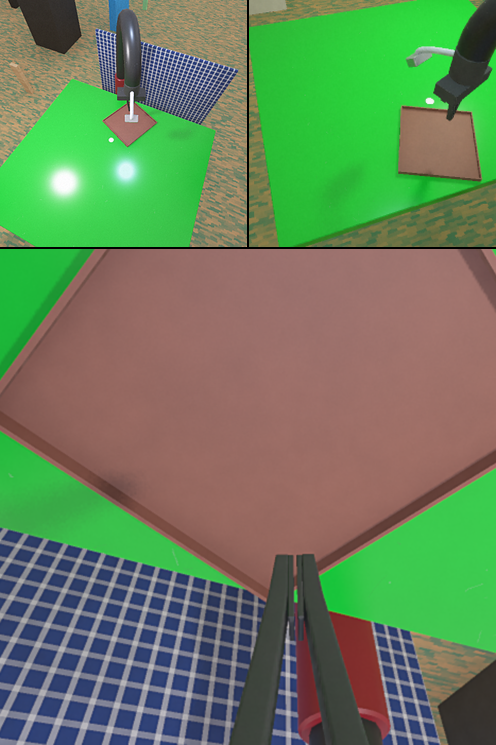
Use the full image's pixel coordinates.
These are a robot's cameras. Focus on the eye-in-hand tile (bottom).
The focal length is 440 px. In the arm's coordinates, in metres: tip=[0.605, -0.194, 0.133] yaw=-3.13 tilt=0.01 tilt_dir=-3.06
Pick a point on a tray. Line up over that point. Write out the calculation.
Tray: at (283, 387)
Where the gripper would land: (290, 420)
Error right in the image ≈ -0.004 m
Error up in the image ≈ 0.018 m
Image right, in the arm's axes = (cos(yaw), sin(yaw)) = (cos(-3.13), sin(-3.13)) = (-1.000, -0.012)
Image up, in the arm's axes = (-sin(yaw), cos(yaw)) = (0.012, -1.000)
Move = error right · image right + error up · image up = -0.004 · (-1.000, -0.012) + 0.018 · (0.012, -1.000) = (0.004, -0.018) m
New position = tip + move = (0.605, -0.194) + (0.004, -0.018) = (0.609, -0.212) m
Distance to move = √(0.004² + (-0.018)²) = 0.018 m
Lined up already (within 0.02 m)? 0.018 < 0.02, so yes
